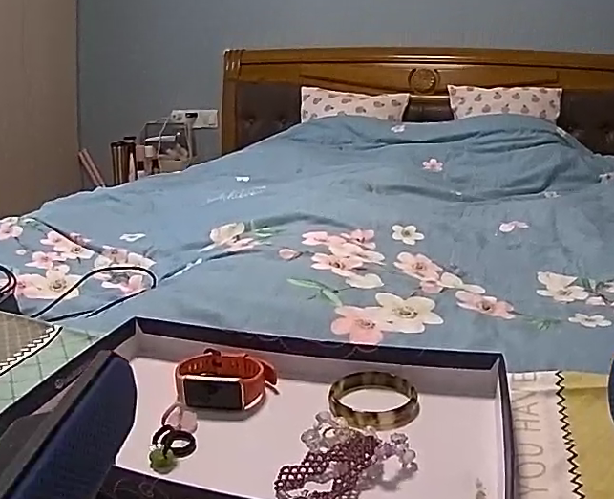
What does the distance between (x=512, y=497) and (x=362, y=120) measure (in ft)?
6.655

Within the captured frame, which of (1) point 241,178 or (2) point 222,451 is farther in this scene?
(1) point 241,178

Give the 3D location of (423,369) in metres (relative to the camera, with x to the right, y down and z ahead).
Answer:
(0.085, 0.090, 0.425)

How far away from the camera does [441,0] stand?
2271 millimetres

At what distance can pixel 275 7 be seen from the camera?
8.241 feet

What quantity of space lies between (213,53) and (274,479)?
2.600 meters

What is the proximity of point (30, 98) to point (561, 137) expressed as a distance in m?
2.439

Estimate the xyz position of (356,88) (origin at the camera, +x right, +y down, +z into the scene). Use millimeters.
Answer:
(202, -668, 2375)

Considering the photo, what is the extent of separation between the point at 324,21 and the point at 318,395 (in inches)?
91.24

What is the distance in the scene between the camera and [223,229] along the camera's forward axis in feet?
3.646

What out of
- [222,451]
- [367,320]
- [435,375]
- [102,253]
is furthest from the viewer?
[102,253]

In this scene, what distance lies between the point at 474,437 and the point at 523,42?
2.238 meters

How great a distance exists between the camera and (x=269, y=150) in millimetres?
2028

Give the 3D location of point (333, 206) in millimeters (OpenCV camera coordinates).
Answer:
(53, -84, 1162)

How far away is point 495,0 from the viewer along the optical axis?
2.199m

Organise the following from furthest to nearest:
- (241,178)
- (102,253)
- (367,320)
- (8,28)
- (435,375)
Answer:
1. (8,28)
2. (241,178)
3. (102,253)
4. (367,320)
5. (435,375)

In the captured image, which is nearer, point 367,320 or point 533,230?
point 367,320

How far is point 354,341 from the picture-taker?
646 millimetres

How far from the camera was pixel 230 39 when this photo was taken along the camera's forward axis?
2.621 metres

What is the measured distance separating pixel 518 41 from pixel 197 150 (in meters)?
1.575

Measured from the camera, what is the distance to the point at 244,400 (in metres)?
0.402

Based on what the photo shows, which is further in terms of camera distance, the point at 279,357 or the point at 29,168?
the point at 29,168

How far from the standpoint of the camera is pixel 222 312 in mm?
706
